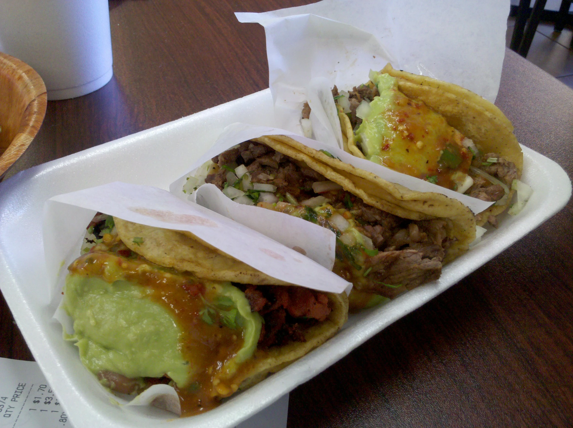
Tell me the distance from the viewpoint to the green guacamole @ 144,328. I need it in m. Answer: 0.213 m.
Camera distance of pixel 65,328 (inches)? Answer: 8.7 in.
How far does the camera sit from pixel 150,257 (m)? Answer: 0.225 m.
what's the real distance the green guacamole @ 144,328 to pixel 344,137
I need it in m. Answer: 0.152 m.
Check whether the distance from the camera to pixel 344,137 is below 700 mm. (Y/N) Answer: Y.
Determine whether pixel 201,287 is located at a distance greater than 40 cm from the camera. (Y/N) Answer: N.
